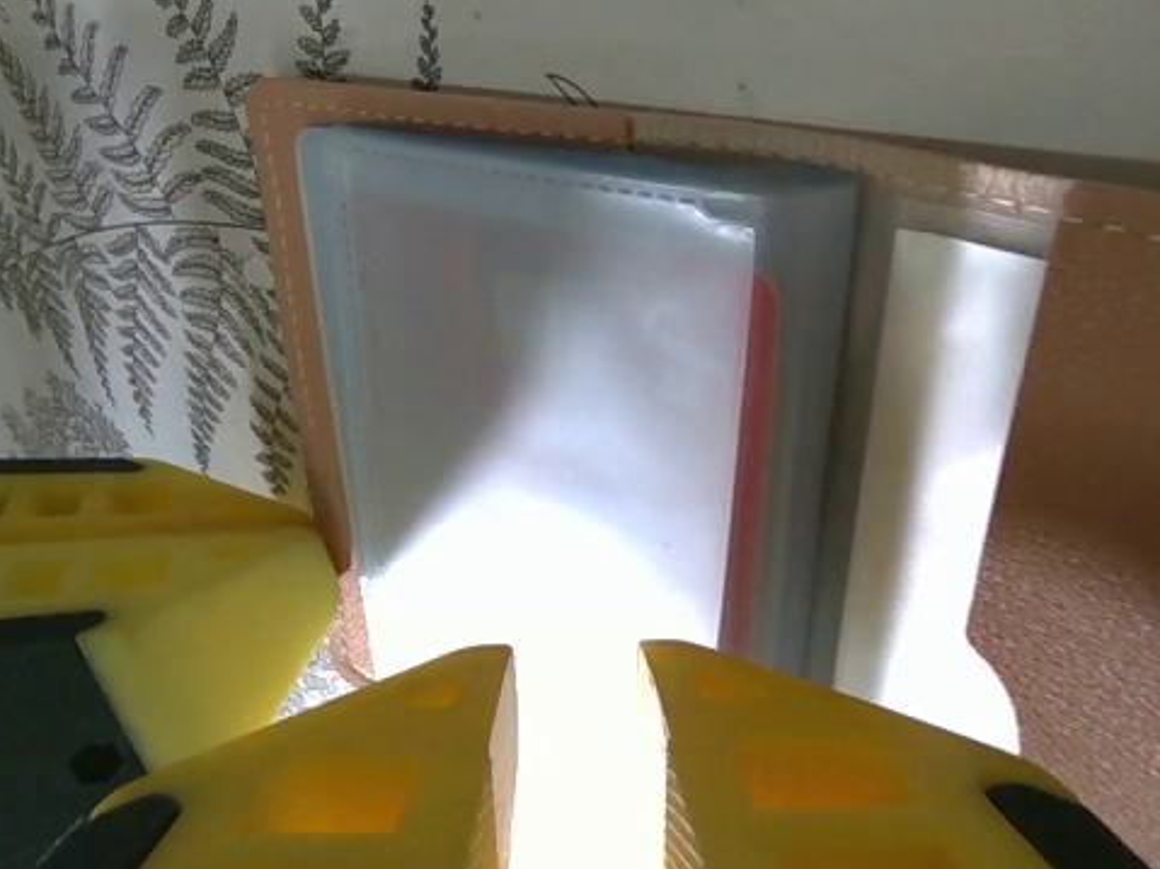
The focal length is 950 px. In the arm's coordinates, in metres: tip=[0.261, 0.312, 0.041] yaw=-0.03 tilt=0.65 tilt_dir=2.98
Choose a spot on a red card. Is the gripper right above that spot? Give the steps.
Red card: at (761, 451)
Where the gripper would land: (650, 618)
Offset right in the picture ≈ 0.012 m
Offset up in the picture ≈ 0.024 m
Picture right, in the arm's axes = (cos(yaw), sin(yaw)) = (cos(-0.03), sin(-0.03)) = (1.000, -0.030)
Picture up, in the arm's axes = (-sin(yaw), cos(yaw)) = (0.030, 1.000)
Move = offset right * picture right + offset up * picture up = 0.012 * (1.000, -0.030) + 0.024 * (0.030, 1.000) = (0.013, 0.024) m
New position = tip + move = (0.261, 0.312) + (0.013, 0.024) = (0.274, 0.336) m
Length of the move = sqrt(0.013^2 + 0.024^2) = 0.027 m
Lined up (within 0.02 m)? 0.027 >= 0.02, so no
